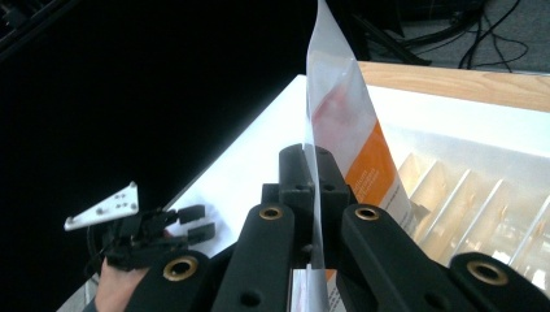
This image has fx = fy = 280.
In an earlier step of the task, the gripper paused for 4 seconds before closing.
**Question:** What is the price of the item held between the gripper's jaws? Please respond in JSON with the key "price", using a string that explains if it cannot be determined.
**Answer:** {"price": "cannot be determined from the photo"}

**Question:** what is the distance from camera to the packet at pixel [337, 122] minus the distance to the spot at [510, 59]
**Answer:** -1.096 m

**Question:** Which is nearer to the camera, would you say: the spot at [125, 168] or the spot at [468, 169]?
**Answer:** the spot at [468, 169]

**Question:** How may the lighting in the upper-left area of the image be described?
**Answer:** Very dark, almost black

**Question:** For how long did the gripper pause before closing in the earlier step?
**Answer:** The gripper paused for 4 seconds before closing.

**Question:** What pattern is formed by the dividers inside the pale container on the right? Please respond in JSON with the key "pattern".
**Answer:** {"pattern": "a row of parallel ridges"}

